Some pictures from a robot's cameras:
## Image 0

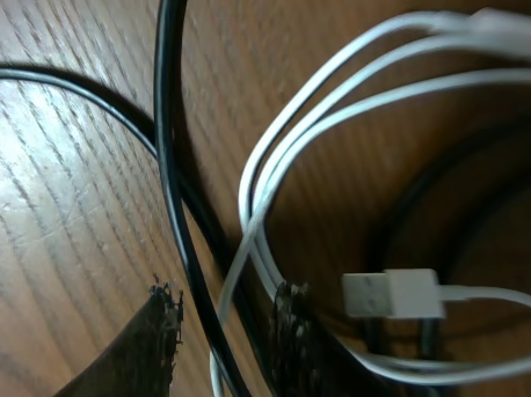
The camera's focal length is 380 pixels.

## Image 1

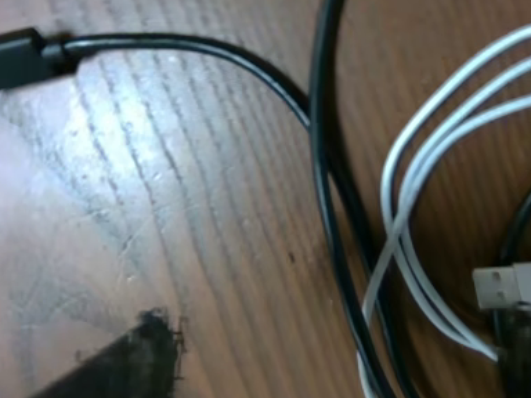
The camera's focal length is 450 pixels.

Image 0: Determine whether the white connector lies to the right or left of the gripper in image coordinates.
right
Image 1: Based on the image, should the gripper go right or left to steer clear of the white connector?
left
